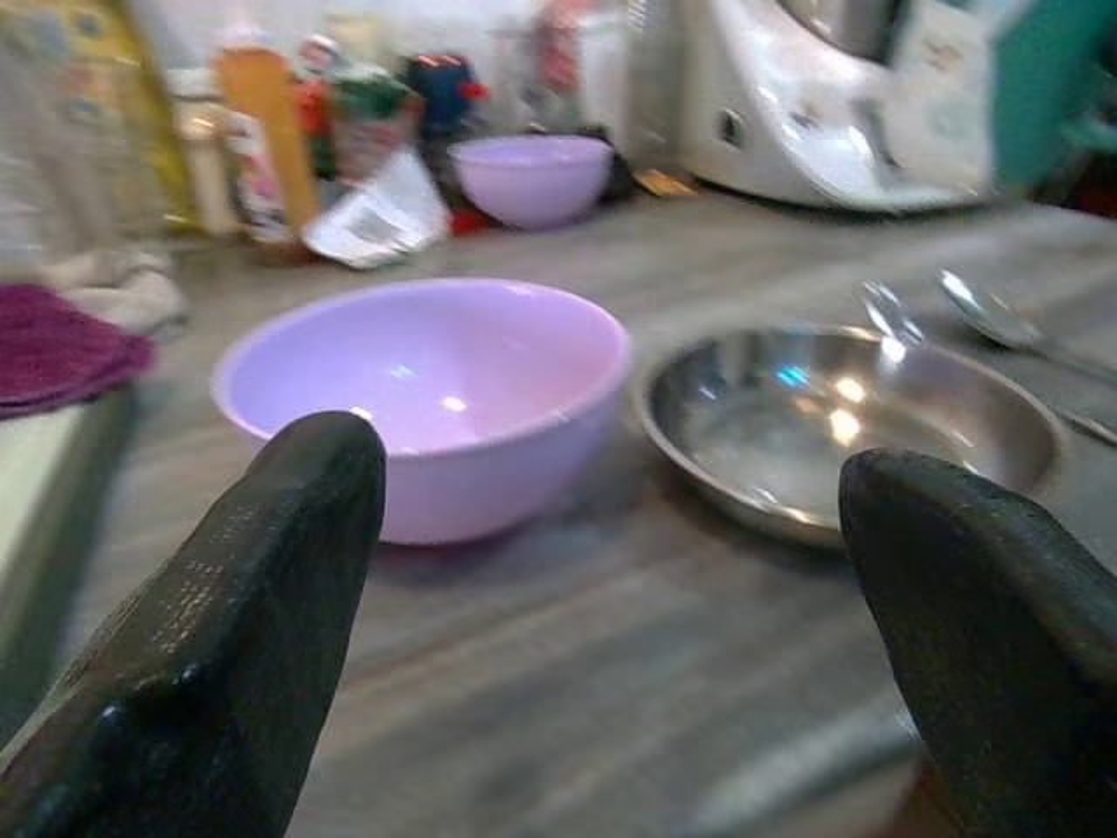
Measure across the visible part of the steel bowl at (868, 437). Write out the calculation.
True size ~ 14.8 cm
Opposite edges: (648, 437), (1062, 437)
Size in pixels = 1062 - 648 = 414 px
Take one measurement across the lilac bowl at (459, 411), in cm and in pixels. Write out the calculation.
True size ~ 12.6 cm
Opposite edges: (220, 411), (616, 411)
Size in pixels = 616 - 220 = 396 px
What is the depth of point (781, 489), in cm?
27.7
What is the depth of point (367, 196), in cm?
58.3
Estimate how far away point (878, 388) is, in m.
0.318
